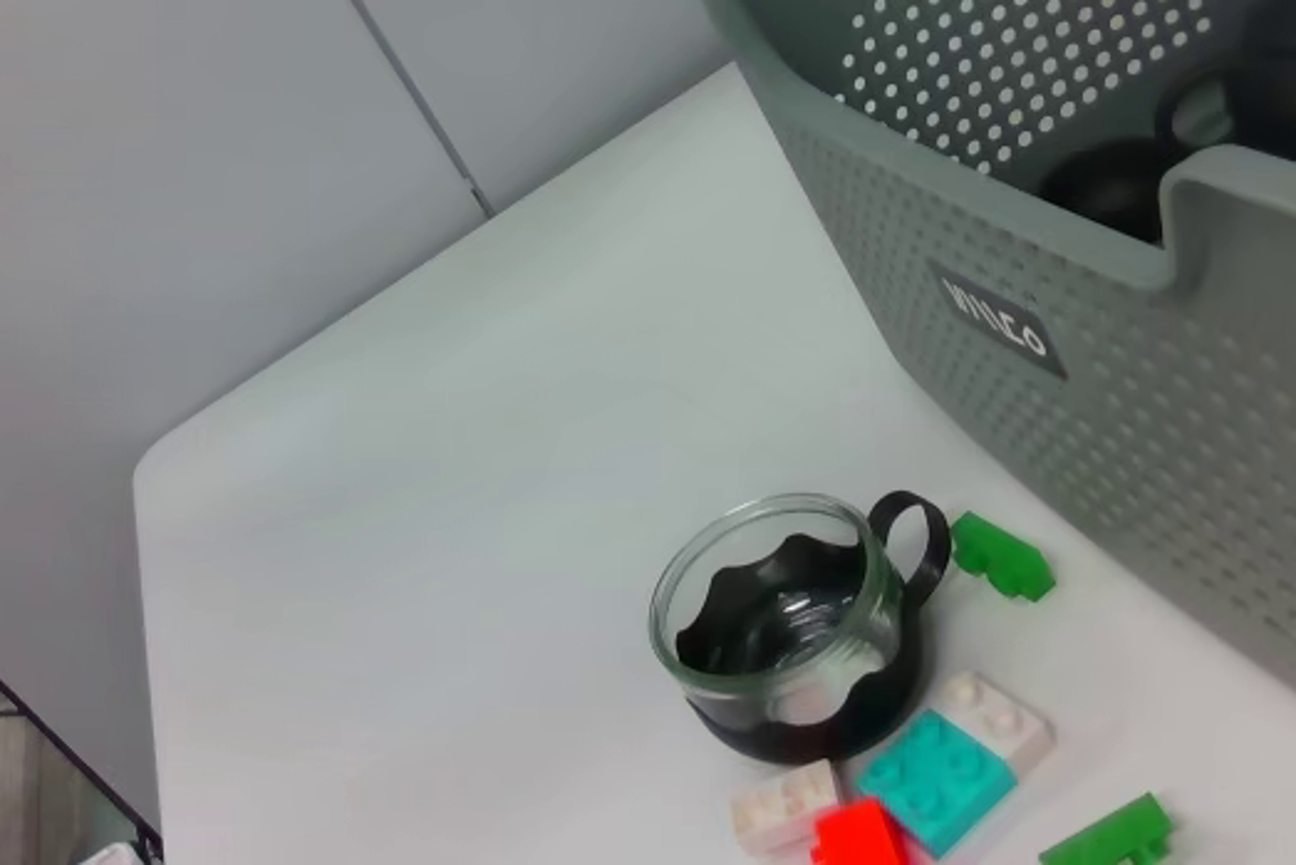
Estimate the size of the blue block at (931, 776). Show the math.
Physical size ≈ 3.2 cm
Edges: (895, 740), (977, 822)
Size in pixels = √((977 − 895)² + (822 − 740)²) = 116 px
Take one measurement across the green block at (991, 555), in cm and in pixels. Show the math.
Physical size ≈ 3.3 cm
Edges: (954, 535), (1052, 588)
Size in pixels = √((1052 − 954)² + (588 − 535)²) = 111 px
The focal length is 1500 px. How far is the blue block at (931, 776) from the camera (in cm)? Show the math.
Distance from the camera = focal length × physical size / size in pixels = 1500 × 3.2 / 116 = 41.4 cm
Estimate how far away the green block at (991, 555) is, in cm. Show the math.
Distance from the camera = focal length × physical size / size in pixels = 1500 × 3.3 / 111 = 44.6 cm
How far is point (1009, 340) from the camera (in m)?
0.398
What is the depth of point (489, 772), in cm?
51.0
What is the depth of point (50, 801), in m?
1.782
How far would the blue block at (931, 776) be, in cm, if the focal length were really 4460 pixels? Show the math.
Distance from the camera = focal length × physical size / size in pixels = 4460 × 3.2 / 116 = 123.0 cm
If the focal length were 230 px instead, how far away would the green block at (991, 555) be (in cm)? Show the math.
Distance from the camera = focal length × physical size / size in pixels = 230 × 3.3 / 111 = 6.8 cm
